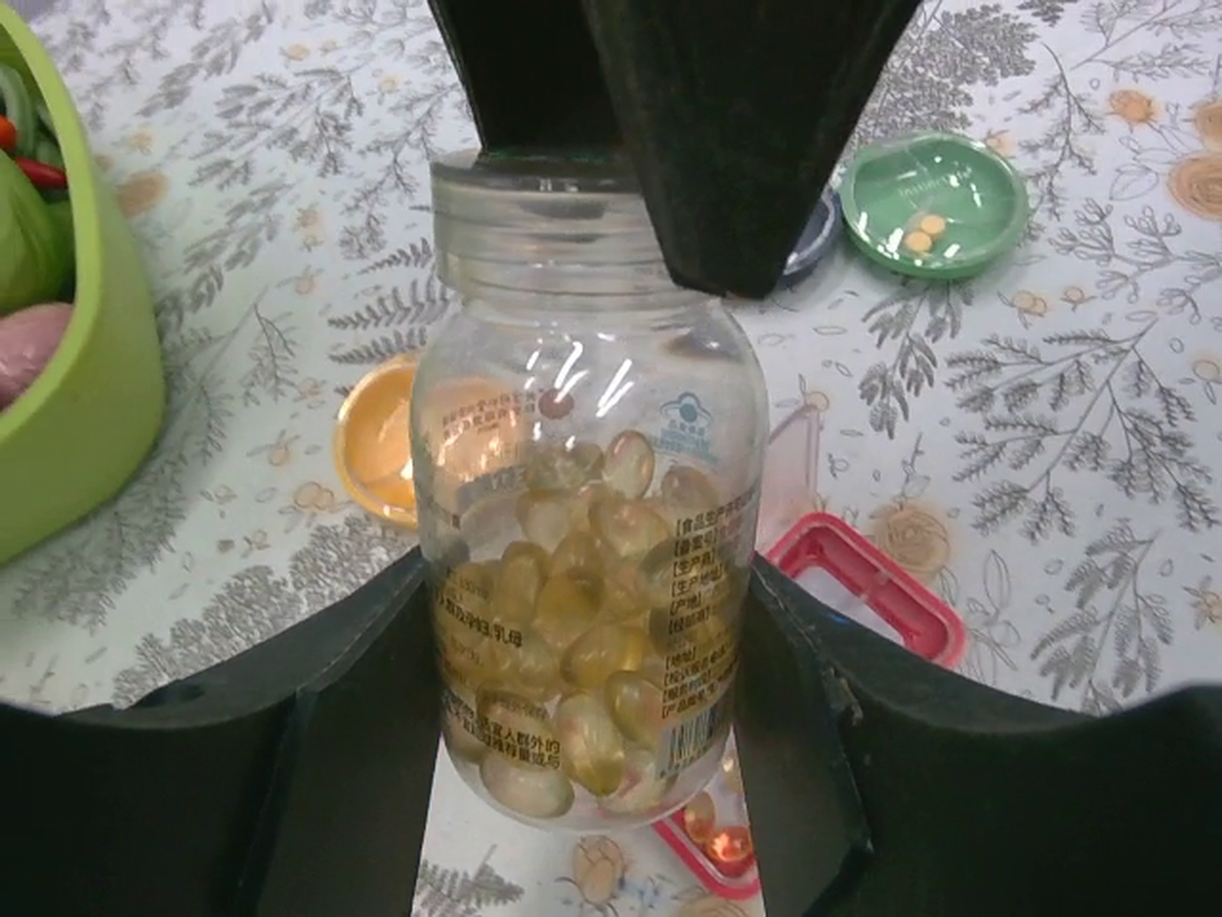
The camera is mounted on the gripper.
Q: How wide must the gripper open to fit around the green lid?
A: 73 millimeters
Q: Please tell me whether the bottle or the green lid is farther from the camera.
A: The green lid
